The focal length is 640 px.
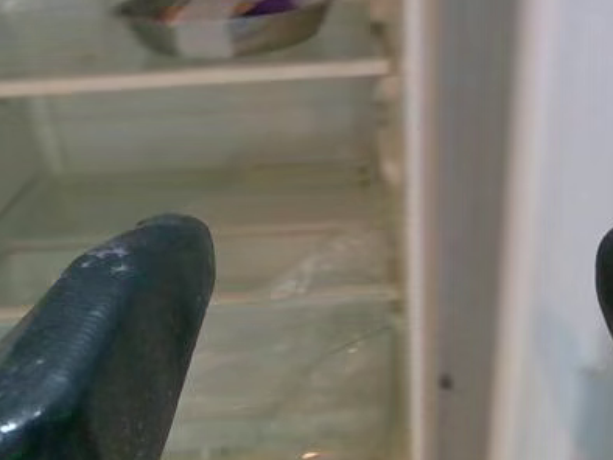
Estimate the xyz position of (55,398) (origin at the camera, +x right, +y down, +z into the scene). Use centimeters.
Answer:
(-2.3, 1.5, 6.1)

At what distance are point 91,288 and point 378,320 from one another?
0.446m

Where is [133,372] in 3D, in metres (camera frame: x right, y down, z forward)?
(-0.019, 0.015, 0.072)

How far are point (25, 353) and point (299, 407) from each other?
524 mm

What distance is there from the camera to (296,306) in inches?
20.03

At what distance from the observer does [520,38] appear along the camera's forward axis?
216 mm

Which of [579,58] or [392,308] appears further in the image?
[392,308]

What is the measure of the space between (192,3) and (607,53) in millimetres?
307

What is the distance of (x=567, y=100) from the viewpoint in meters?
0.218

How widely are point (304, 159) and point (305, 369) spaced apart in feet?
0.949

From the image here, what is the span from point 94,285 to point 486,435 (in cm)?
31.5

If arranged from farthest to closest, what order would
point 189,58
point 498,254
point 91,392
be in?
point 189,58, point 498,254, point 91,392

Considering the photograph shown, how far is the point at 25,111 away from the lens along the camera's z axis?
67.8 centimetres

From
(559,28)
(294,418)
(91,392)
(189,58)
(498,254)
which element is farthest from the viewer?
(294,418)

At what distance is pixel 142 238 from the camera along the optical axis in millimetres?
86

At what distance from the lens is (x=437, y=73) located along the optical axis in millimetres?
259

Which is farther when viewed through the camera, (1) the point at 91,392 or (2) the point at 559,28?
(2) the point at 559,28

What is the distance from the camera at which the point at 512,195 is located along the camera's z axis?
0.820ft

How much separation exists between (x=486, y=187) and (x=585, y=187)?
0.143 feet

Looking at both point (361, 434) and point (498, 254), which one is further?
point (361, 434)

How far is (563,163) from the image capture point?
23.1cm

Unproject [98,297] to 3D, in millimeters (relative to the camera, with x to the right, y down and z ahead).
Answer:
(-22, 7, 71)

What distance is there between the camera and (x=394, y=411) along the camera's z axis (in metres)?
0.558
